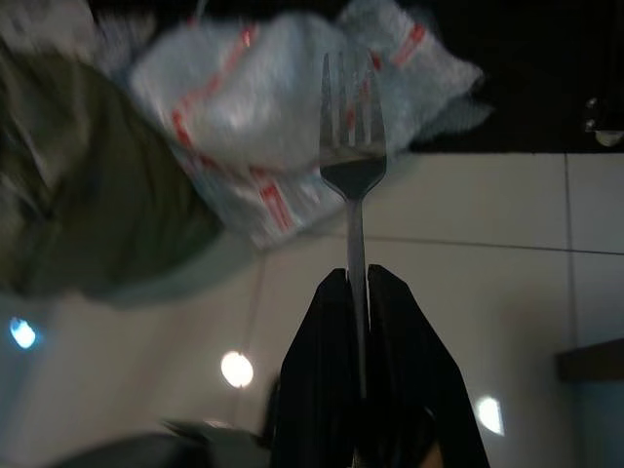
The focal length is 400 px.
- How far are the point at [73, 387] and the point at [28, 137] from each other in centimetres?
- Approximately 57.0 centimetres
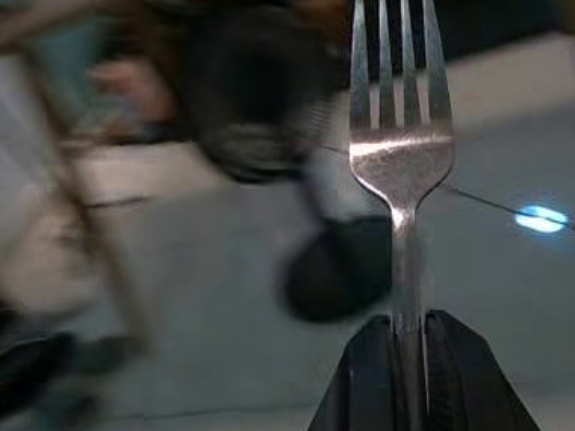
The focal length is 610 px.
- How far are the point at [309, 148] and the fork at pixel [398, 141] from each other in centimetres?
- Approximately 94.3 centimetres
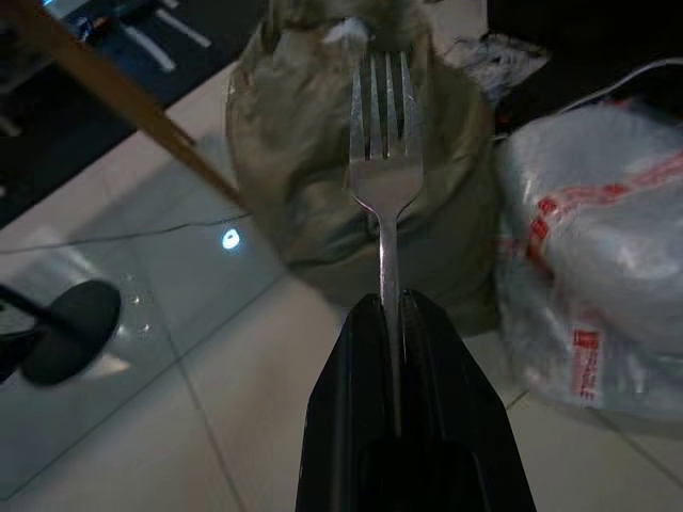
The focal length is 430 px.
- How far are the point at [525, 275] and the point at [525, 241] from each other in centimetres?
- Approximately 6.2 centimetres
